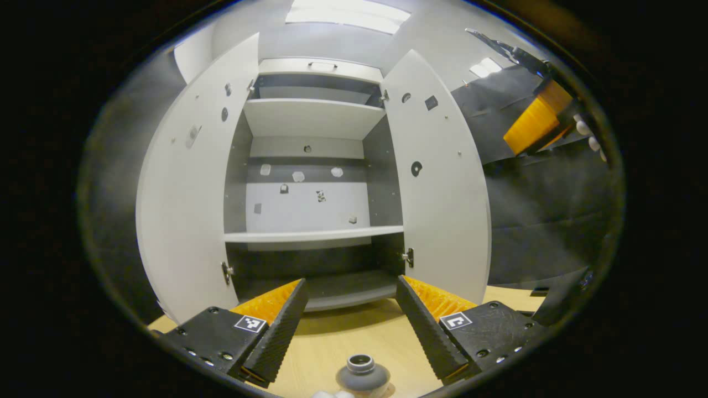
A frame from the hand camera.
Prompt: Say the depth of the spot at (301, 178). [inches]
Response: 25.8

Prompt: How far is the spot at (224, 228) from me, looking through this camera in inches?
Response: 13.3

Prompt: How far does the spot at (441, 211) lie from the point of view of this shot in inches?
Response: 13.0

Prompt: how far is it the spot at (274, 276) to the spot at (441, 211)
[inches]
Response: 22.6

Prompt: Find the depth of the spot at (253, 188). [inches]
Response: 23.0

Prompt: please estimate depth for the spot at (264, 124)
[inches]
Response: 20.9

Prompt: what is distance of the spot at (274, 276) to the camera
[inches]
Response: 20.9

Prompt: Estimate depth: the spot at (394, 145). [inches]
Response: 19.3

